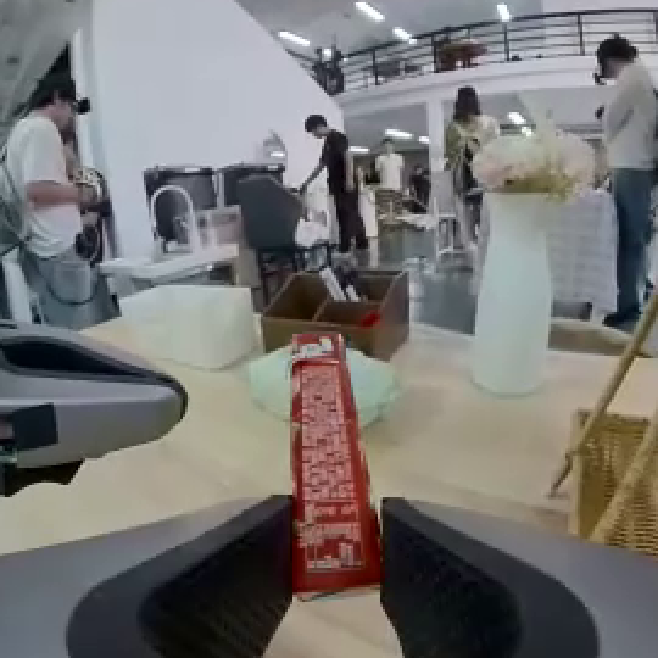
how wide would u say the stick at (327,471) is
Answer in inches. 1.0 in
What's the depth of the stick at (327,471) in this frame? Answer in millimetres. 117 mm
